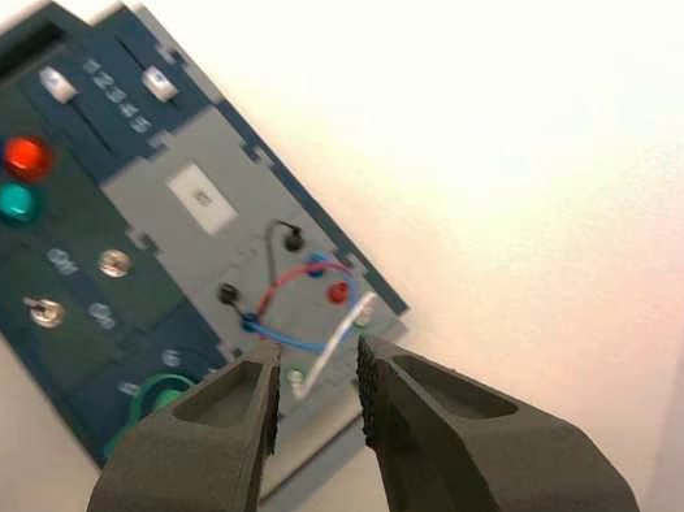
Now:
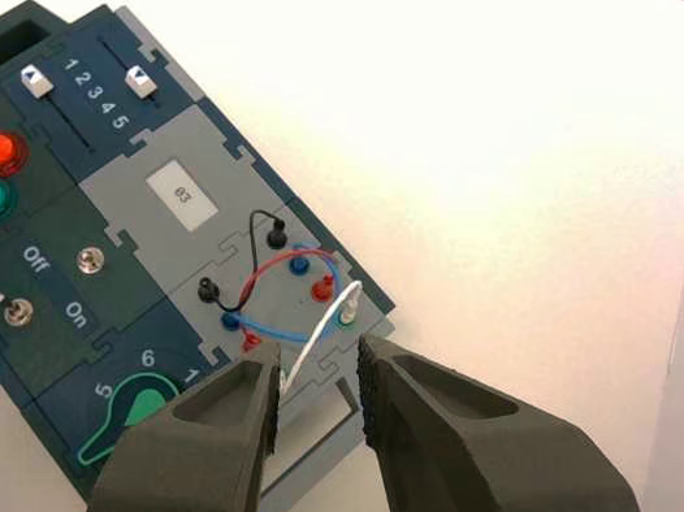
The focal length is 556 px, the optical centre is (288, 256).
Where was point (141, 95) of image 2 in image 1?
[161, 98]
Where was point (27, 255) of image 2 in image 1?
[56, 258]
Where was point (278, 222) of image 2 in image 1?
[295, 229]
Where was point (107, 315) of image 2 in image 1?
[131, 316]
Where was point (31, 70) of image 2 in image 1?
[56, 77]
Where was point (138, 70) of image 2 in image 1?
[157, 73]
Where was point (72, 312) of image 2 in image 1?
[99, 314]
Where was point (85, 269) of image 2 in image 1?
[109, 272]
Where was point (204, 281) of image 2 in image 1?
[224, 284]
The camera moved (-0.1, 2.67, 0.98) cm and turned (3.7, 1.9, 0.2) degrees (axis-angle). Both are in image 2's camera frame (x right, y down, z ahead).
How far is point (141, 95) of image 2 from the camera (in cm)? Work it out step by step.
Match in image 1: (161, 98)
Lens distortion: small
With the camera's turn undone = (161, 98) rotated by (-3.7, -1.9, -0.2) degrees = (143, 136)
Disparity in y = 136 − 95 = 41 px
Pixels from centre = 136 − 256 = -120 px
Depth = (focal length × move down − pixels from centre × move ahead) ÷ disparity = (556 × 2.67 − (-120) × 0.98) ÷ 41 = (1484.52 − (-117.6)) ÷ 41 = 1602.12 ÷ 41 = 39.1 cm
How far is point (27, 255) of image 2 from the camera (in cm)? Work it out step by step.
Match in image 1: (56, 258)
Lens distortion: small
With the camera's turn undone = (56, 258) rotated by (-3.7, -1.9, -0.2) degrees = (34, 295)
Disparity in y = 295 − 255 = 40 px
Pixels from centre = 295 − 256 = 39 px
Depth = (focal length × move down − pixels from centre × move ahead) ÷ disparity = (556 × 2.67 − 39 × 0.98) ÷ 40 = (1484.52 − 38.22) ÷ 40 = 1446.3 ÷ 40 = 36.2 cm
